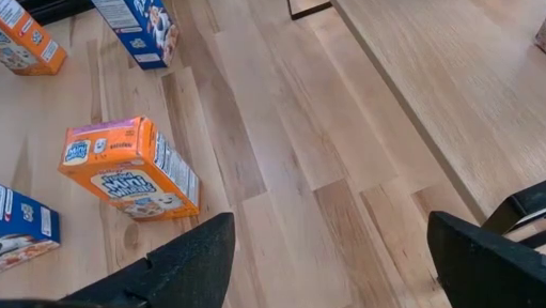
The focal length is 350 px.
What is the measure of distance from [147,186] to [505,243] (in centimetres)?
29.9

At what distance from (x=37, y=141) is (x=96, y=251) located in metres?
0.201

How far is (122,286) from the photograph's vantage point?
0.065 meters

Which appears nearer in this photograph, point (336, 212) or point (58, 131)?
point (336, 212)

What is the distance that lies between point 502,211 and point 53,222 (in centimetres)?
42.9

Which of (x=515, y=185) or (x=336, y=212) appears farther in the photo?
(x=336, y=212)

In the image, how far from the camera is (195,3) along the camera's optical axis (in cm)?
57.8

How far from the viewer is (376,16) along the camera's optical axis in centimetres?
26.9

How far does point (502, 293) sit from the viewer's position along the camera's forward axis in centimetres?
6.7

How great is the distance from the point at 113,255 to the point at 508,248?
386 mm

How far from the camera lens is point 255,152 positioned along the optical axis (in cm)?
40.7

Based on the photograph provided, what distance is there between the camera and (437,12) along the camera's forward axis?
10.18 inches

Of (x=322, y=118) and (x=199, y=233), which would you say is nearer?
(x=199, y=233)

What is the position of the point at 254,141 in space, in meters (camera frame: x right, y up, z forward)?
(-0.020, 0.014, 0.414)

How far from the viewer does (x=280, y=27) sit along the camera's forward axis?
0.509m

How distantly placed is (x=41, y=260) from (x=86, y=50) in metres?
0.330

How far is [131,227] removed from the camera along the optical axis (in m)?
0.390

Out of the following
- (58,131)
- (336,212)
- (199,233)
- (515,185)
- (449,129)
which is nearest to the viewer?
(199,233)

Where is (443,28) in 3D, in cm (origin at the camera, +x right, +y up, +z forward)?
(12.7, 9.3, 24.9)

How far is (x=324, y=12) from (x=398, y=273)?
37.6 cm

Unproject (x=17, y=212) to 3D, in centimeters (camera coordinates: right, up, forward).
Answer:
(-24.6, -5.7, 35.4)

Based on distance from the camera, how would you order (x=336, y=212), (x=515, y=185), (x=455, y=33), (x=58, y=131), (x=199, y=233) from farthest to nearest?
1. (x=58, y=131)
2. (x=336, y=212)
3. (x=455, y=33)
4. (x=515, y=185)
5. (x=199, y=233)

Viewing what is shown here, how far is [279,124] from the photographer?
0.420m
